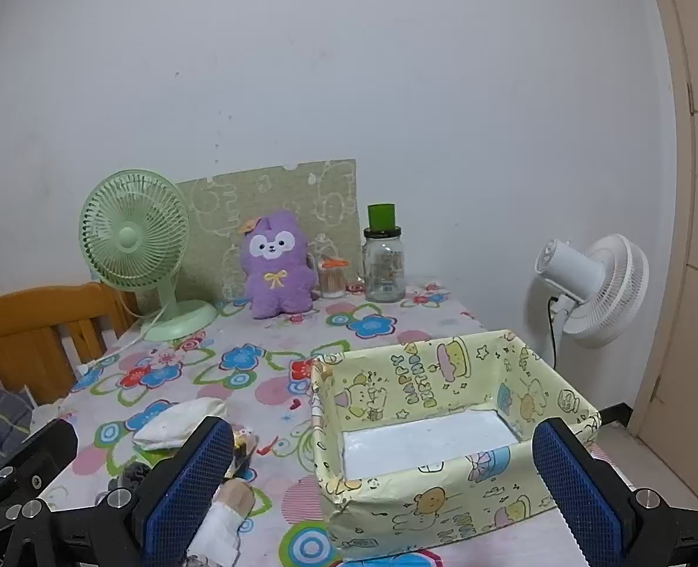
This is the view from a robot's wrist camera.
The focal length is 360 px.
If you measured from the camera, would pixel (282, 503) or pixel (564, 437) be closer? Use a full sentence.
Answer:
Looking at pixel (282, 503) and pixel (564, 437), the camera sits closer to pixel (564, 437).
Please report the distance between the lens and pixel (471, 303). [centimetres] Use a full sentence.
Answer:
Pixel (471, 303) has a depth from the camera of 89.2 cm.
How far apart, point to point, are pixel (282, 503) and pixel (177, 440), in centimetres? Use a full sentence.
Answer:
Taking depth into account, pixel (282, 503) and pixel (177, 440) are 11.3 cm apart.
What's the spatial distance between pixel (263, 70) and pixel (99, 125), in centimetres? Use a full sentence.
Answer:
The distance of pixel (263, 70) from pixel (99, 125) is about 41.8 cm.
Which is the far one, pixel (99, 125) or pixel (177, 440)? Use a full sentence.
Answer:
Looking at pixel (99, 125) and pixel (177, 440), the one further back is pixel (99, 125).
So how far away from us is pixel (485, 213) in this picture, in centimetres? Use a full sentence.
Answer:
Pixel (485, 213) has a depth from the camera of 82.7 cm.
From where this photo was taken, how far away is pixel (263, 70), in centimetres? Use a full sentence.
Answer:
The estimated depth of pixel (263, 70) from the camera is 68.4 cm.
